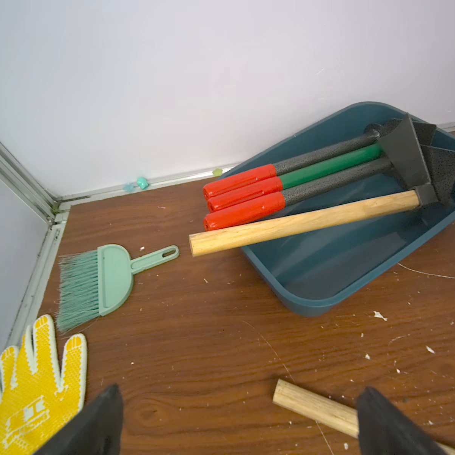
[request] Estimate the left/right move needed to align the gripper with the yellow glove at (37, 402). No need to be exact.
[reply] Left by 244mm.
[request] How far would the fingers have to move in a straight line to touch the handle at (232, 237)? No need to be exact.
[reply] Around 214mm.
[request] How far do I shift left or right to line up with the teal brush at (95, 288)? No need to be exact.
[reply] Left by 215mm.
[request] How far must you still advance to be level with the teal brush at (95, 288)? No need to be exact.
[reply] Around 262mm.
